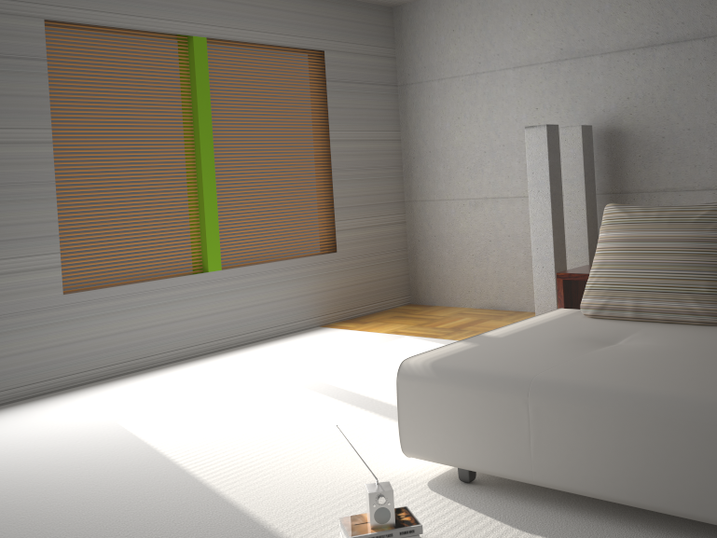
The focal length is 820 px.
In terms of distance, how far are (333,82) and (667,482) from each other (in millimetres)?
5659

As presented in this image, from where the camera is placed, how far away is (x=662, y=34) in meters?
6.64

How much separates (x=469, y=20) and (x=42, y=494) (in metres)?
5.83

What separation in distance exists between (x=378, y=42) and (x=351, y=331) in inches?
119

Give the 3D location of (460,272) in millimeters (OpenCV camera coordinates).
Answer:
(1024, 34, 8312)

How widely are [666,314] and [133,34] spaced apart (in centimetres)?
456

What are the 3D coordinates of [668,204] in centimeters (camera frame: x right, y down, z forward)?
(259, -54, 680)

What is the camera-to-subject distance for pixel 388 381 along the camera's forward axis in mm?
5525

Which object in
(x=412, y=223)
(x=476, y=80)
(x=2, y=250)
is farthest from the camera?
(x=412, y=223)

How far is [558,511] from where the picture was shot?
3297 mm

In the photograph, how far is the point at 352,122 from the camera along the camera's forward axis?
8043 mm

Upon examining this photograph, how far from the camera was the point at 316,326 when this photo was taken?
305 inches

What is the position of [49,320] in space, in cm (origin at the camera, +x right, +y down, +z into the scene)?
(-214, 35, 580)

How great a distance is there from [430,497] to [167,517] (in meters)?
1.09

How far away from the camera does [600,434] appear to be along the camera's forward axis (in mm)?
3089

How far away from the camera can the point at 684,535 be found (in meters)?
3.01

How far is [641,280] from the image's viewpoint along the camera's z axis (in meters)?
4.25

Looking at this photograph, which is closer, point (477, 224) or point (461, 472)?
point (461, 472)

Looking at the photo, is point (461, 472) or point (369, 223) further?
point (369, 223)

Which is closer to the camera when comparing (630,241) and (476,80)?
(630,241)

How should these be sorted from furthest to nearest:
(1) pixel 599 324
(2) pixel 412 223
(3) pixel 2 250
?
(2) pixel 412 223, (3) pixel 2 250, (1) pixel 599 324

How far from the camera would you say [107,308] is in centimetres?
613

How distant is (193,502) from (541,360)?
1614mm
